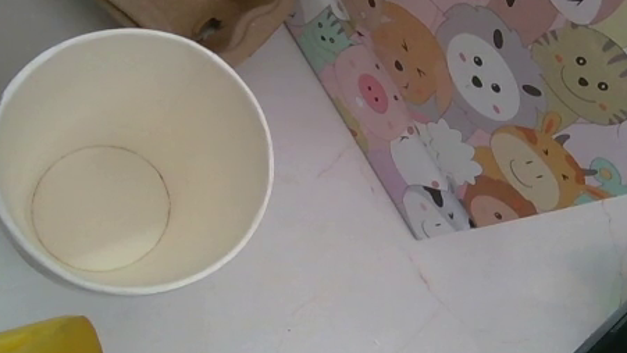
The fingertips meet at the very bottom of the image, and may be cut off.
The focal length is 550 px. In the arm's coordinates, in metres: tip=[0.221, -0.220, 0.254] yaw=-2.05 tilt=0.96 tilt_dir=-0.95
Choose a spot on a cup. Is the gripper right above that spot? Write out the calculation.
Cup: pixel (129, 148)
Where the gripper would land: (121, 350)
Gap right in the picture ≈ -0.017 m
Gap up in the picture ≈ 0.094 m
Picture right, in the arm's axes = (cos(yaw), sin(yaw)) = (cos(-2.05), sin(-2.05)) = (-0.461, -0.887)
Picture up, in the arm's axes = (-sin(yaw), cos(yaw)) = (0.887, -0.461)
Move = gap right × picture right + gap up × picture up = -0.017 × (-0.461, -0.887) + 0.094 × (0.887, -0.461) = (0.091, -0.028) m
New position = tip + move = (0.221, -0.220) + (0.091, -0.028) = (0.312, -0.248) m
Length of the move = √(0.091² + (-0.028)²) = 0.095 m
Lined up (within 0.02 m)? 0.095 ≥ 0.02, so no
